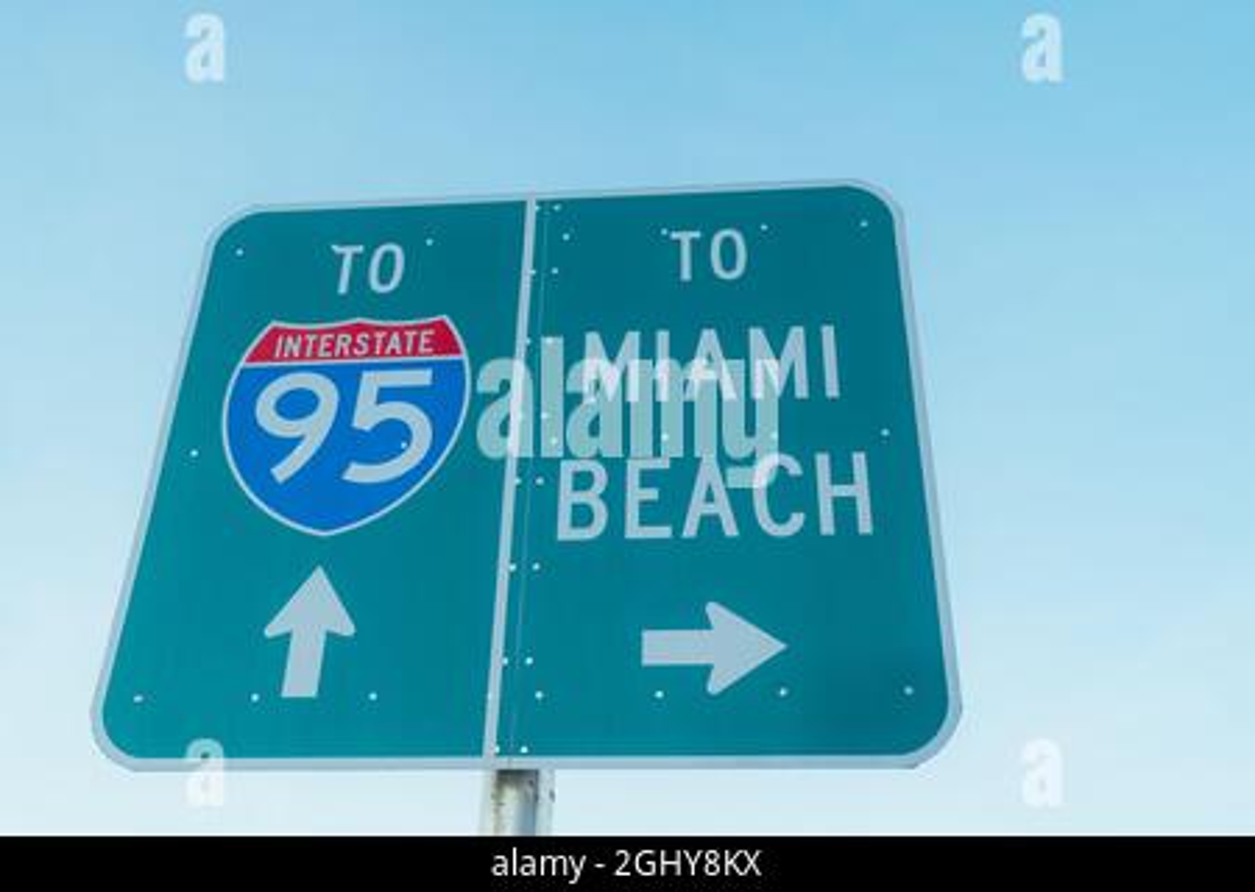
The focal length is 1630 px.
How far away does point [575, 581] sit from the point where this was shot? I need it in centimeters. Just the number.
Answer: 388
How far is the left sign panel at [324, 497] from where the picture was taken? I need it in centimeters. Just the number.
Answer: 409
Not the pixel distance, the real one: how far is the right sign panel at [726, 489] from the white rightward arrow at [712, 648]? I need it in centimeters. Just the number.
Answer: 42
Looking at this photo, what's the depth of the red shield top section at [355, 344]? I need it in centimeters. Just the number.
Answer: 436
